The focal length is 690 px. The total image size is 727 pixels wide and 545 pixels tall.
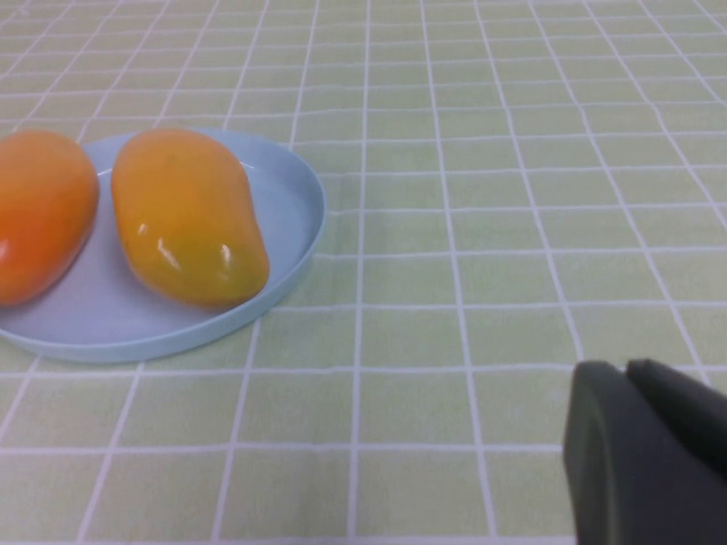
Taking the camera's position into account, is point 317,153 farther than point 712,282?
Yes

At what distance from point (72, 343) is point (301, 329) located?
4.26 inches

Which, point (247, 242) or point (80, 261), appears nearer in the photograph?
point (247, 242)

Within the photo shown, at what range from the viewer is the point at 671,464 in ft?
0.268

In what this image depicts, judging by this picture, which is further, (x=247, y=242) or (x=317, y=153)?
(x=317, y=153)

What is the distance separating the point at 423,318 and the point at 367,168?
152 mm

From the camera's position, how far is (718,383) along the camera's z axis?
0.301m

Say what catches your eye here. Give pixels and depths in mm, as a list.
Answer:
- blue plate (299, 192): 414 mm

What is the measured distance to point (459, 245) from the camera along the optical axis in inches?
15.16

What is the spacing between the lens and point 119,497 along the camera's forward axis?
26.9 cm

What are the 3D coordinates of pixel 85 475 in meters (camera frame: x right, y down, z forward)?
(-0.110, 0.075, 0.278)

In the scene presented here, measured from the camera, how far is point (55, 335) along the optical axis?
33.4 centimetres

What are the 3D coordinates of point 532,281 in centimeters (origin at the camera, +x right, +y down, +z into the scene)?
(8.9, -0.3, 35.9)

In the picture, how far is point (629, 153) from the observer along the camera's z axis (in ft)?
1.495

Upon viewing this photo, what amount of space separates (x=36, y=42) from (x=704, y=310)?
63.8 centimetres

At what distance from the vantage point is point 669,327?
0.329 metres

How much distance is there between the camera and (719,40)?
60.1 cm

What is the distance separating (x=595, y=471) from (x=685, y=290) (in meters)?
0.278
